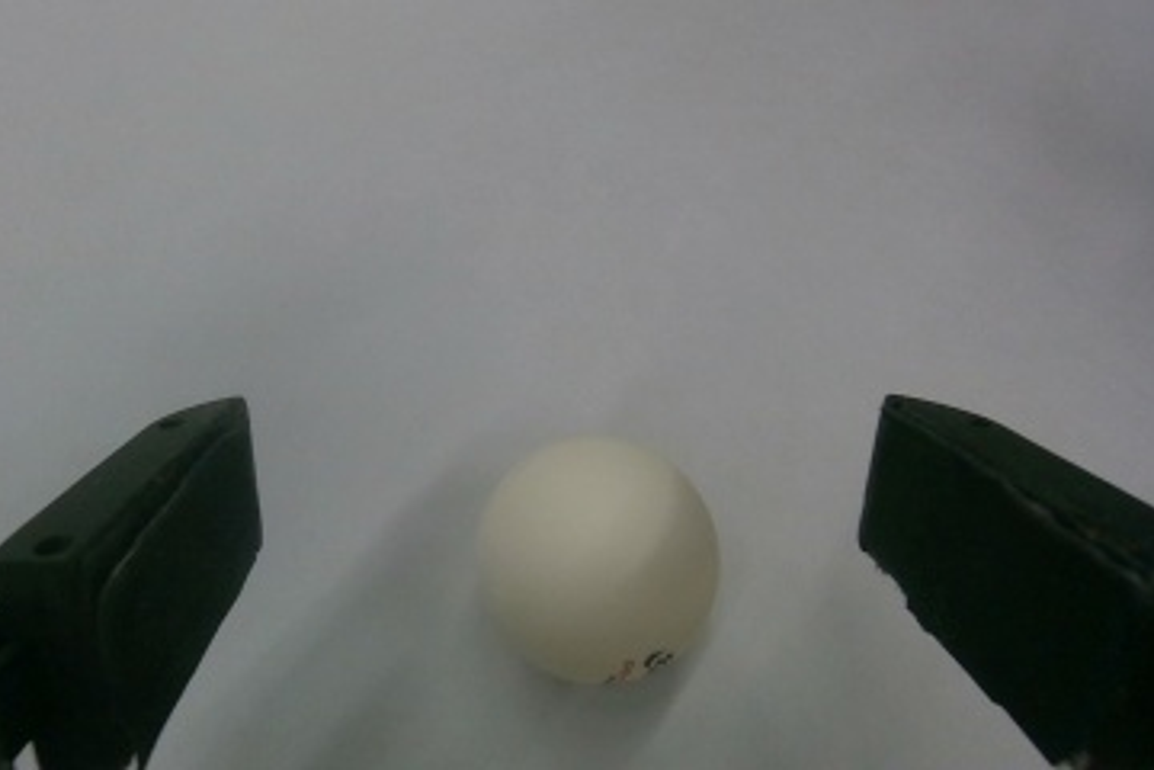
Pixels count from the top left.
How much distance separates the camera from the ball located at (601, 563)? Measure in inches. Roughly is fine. 4 in.
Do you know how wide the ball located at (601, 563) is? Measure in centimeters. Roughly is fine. 4 cm.
